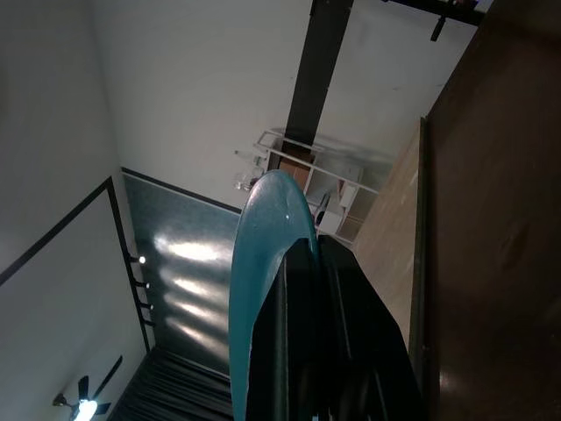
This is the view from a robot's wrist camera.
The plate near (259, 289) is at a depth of 219 mm.
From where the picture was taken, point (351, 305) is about 71 mm away.
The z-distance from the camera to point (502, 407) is 215 mm.
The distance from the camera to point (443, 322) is 338 mm.
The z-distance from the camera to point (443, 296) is 356 mm.
